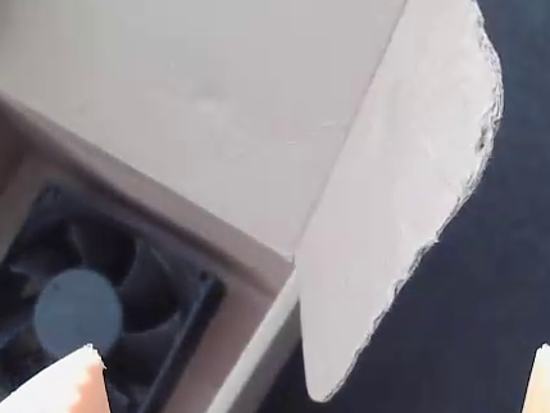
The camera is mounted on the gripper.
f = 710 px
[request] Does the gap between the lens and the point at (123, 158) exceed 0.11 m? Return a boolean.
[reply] True
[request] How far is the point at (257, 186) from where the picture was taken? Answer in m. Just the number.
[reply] 0.234
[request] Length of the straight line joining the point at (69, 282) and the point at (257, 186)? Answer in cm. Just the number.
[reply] 10.9
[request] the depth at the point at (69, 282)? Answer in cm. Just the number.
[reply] 29.3
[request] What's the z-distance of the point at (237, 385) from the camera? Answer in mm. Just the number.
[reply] 219
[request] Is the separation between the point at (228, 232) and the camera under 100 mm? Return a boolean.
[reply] False
